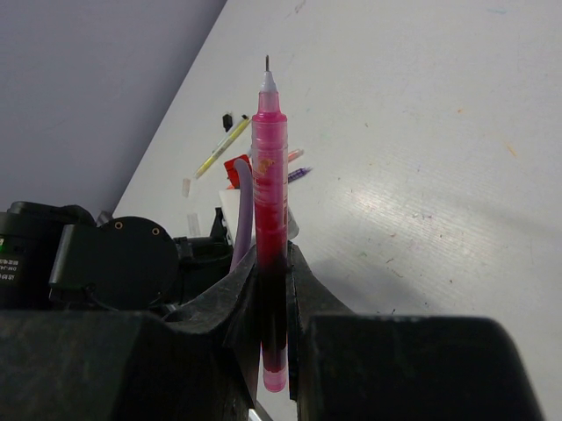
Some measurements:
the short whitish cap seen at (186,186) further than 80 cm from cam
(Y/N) N
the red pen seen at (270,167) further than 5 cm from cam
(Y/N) Y
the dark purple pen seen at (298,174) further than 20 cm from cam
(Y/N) Y
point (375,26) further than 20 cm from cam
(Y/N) Y
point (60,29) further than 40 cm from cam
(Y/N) Y
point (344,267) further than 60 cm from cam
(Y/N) N
